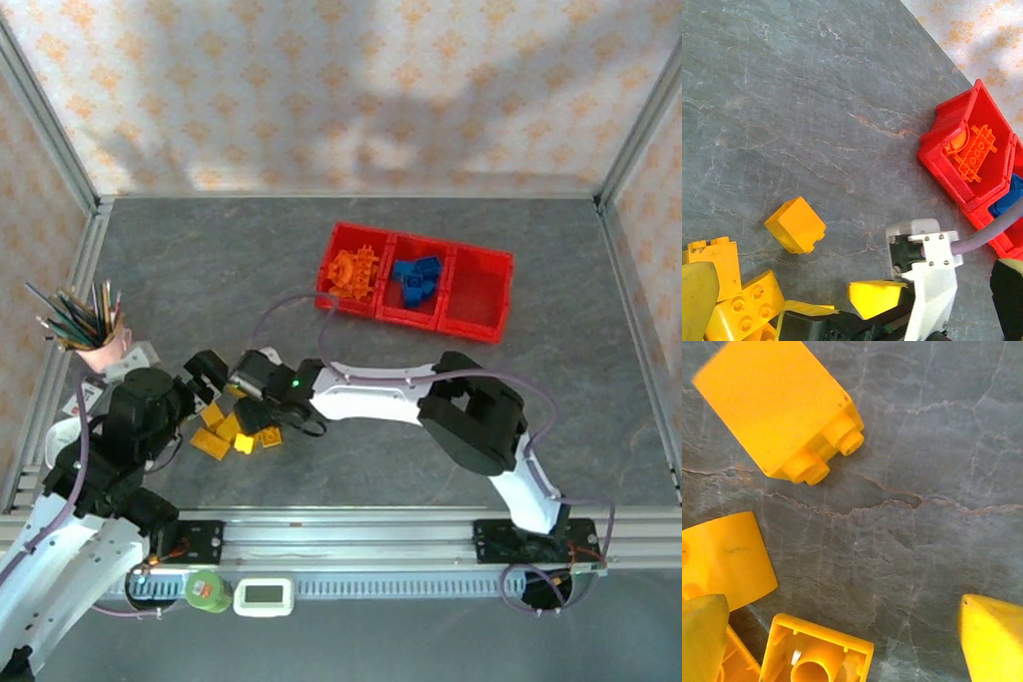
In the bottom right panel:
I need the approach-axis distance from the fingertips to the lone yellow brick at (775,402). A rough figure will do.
17 mm
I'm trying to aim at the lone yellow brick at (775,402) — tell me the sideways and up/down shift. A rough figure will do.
19 mm to the left, 60 mm up
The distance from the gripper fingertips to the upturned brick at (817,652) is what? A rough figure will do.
22 mm
